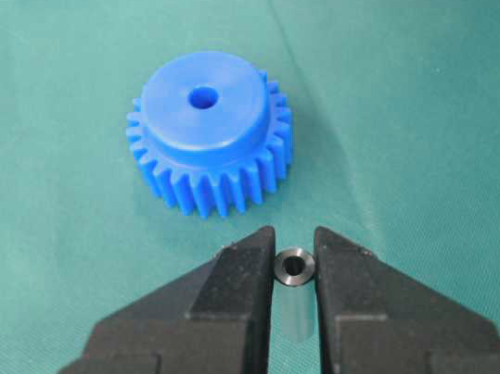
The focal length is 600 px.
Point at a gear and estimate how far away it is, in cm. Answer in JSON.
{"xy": [209, 131], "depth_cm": 26.7}
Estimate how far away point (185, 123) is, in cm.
27.0
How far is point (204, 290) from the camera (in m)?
0.106
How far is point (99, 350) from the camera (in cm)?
8.3
